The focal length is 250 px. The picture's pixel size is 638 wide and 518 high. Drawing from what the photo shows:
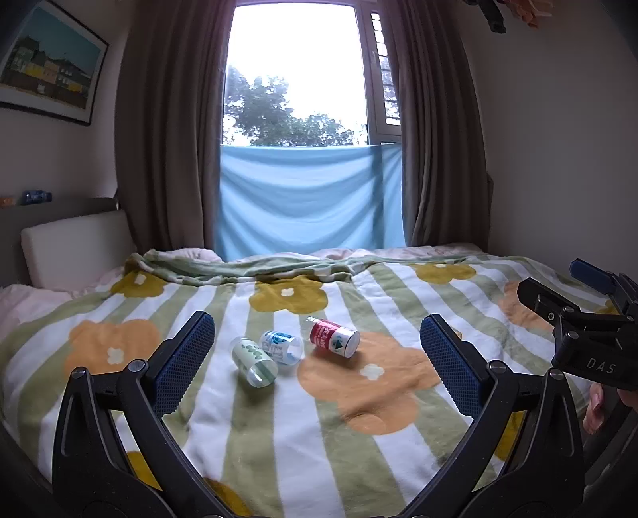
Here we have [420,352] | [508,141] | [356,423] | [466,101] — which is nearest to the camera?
[356,423]

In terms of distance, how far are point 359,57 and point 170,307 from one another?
1.664m

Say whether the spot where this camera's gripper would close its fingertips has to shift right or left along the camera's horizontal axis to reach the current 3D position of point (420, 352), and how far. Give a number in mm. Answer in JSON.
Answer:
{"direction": "right", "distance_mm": 216}

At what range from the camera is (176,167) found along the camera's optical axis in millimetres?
955

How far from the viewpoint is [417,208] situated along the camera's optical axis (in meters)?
1.259

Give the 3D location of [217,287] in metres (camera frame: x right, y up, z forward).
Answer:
(-0.335, -0.144, 0.765)

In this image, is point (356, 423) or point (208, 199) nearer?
point (356, 423)

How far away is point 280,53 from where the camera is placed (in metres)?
1.146

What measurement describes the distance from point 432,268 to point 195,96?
126.9 centimetres

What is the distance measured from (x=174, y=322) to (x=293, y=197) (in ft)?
3.017

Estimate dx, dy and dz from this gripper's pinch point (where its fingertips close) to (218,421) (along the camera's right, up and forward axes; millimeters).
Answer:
(-159, -247, 163)

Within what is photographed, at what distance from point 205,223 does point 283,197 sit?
43.5cm

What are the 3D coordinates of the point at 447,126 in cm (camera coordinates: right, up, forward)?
(73.0, 66.9, 114.1)

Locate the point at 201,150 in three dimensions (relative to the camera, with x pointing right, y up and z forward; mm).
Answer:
(-553, 444, 1009)

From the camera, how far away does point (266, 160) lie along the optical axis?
48.86 inches

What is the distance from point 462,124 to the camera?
115.2 cm

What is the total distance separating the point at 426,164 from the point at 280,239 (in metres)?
0.889

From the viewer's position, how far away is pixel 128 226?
949 mm

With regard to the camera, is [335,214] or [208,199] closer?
[208,199]

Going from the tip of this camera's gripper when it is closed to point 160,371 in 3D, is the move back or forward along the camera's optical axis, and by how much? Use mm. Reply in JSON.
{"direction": "back", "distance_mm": 67}

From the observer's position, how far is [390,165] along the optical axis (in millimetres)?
1353

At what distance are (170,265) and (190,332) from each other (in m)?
0.855

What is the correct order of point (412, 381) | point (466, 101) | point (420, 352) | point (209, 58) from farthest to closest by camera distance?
1. point (466, 101)
2. point (209, 58)
3. point (420, 352)
4. point (412, 381)

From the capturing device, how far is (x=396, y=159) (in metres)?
1.347

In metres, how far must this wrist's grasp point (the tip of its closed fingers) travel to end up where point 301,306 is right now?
0.578

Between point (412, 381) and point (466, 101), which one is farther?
point (466, 101)

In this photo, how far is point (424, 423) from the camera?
0.276 m
